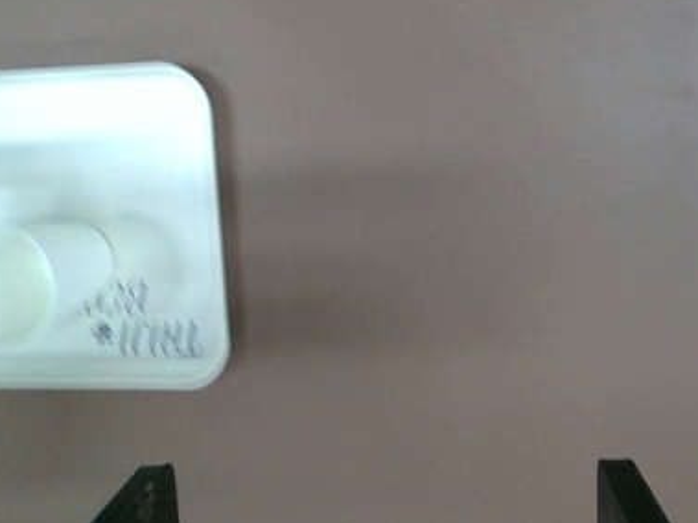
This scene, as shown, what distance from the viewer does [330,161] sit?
1.553 feet

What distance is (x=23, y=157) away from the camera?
524 mm

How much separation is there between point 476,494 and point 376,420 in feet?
0.277

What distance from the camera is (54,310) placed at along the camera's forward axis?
1.471 ft

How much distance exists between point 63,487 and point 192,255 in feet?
0.686

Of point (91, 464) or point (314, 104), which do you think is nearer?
point (314, 104)

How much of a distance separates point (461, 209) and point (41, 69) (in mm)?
306

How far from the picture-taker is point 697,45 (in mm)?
405

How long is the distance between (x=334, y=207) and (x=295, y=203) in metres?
0.027

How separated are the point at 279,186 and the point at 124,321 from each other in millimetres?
150

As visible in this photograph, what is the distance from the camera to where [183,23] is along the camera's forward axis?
1.575 ft

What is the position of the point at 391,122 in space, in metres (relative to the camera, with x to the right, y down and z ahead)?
(0.028, -0.090, 0.459)

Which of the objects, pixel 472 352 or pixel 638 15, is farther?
pixel 472 352

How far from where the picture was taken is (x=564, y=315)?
45.5 cm

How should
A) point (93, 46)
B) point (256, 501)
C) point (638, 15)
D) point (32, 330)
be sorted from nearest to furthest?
1. point (638, 15)
2. point (32, 330)
3. point (93, 46)
4. point (256, 501)

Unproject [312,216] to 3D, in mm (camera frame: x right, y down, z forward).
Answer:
(-24, -31, 483)

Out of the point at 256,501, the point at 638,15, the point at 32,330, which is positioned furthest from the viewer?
the point at 256,501

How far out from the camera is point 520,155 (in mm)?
443

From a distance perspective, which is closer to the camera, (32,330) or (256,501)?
(32,330)

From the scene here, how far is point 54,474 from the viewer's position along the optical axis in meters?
0.566

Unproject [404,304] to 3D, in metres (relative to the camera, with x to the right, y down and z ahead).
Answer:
(0.038, 0.028, 0.479)

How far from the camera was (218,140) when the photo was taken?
48.9 centimetres

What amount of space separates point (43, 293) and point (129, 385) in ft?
0.337
